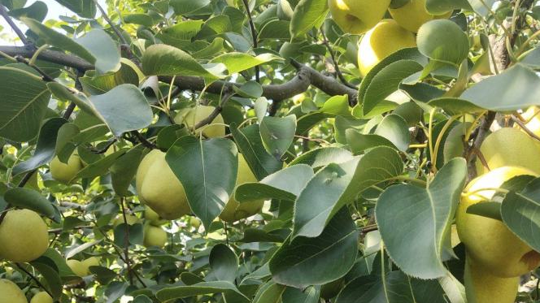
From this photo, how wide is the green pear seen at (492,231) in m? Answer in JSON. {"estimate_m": 0.075}
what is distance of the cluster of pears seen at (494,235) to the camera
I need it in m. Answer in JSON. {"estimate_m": 0.692}
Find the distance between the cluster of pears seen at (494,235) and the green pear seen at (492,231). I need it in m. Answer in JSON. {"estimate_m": 0.003}
